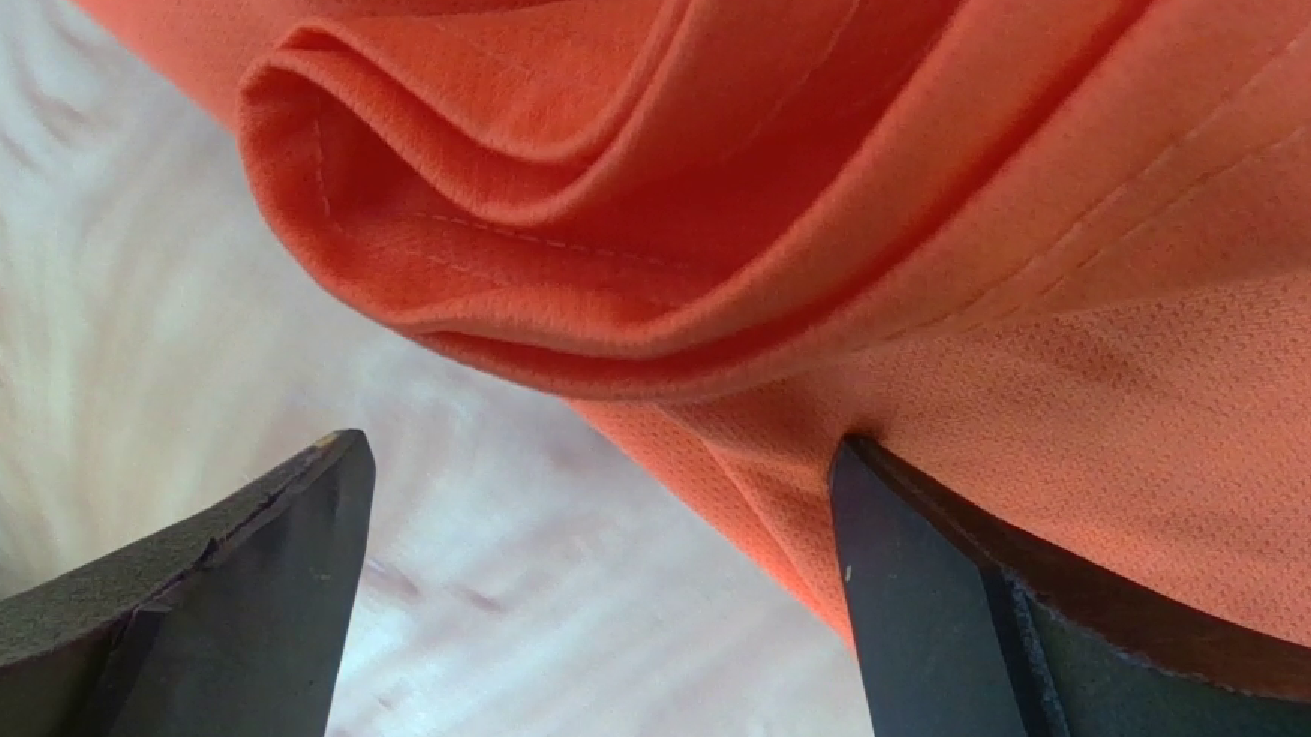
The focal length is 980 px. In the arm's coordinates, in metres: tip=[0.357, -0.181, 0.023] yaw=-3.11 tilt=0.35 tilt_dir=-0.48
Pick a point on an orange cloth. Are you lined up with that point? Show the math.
Orange cloth: at (944, 117)
Going straight down, the gripper lands at: (621, 418)
Offset right in the image ≈ 0.036 m
Offset up in the image ≈ 0.067 m
Image right, in the arm's axes = (cos(yaw), sin(yaw)) = (cos(-3.11), sin(-3.11)) = (-1.000, -0.032)
Image up, in the arm's axes = (-sin(yaw), cos(yaw)) = (0.032, -1.000)
Move = offset right × image right + offset up × image up = 0.036 × (-1.000, -0.032) + 0.067 × (0.032, -1.000) = (-0.034, -0.068) m
Target = tip + move = (0.357, -0.181) + (-0.034, -0.068) = (0.323, -0.249) m
Length of the move = √((-0.034)² + (-0.068)²) = 0.076 m
Lined up (within 0.02 m)? 0.076 ≥ 0.02, so no
